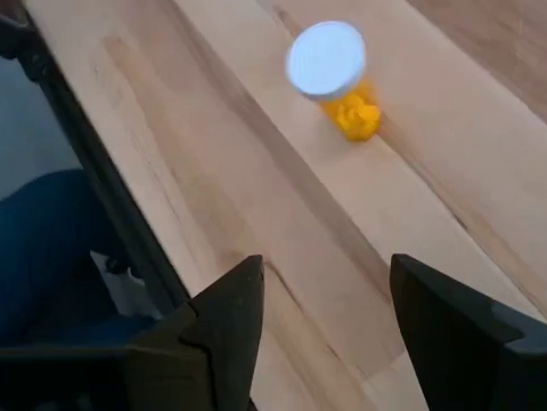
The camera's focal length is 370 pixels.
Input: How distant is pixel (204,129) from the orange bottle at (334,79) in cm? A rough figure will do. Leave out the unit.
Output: 11
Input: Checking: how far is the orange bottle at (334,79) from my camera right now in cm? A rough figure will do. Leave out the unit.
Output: 12
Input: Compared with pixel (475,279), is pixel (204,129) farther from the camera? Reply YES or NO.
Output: YES
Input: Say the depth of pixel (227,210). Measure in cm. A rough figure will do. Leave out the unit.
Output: 20
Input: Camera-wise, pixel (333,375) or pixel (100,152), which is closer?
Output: pixel (333,375)
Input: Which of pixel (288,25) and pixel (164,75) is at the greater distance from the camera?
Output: pixel (164,75)
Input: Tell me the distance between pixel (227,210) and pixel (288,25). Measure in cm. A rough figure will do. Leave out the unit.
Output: 11
